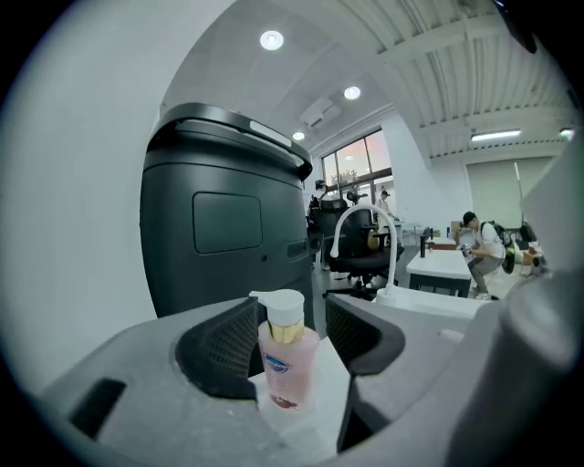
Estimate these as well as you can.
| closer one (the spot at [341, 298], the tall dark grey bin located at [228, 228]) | The spot at [341, 298] |
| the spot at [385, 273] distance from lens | 152 cm |
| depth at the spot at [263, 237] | 34 cm |
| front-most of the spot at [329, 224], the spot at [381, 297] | The spot at [381, 297] |
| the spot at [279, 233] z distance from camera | 39 cm |
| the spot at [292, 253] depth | 43 cm |
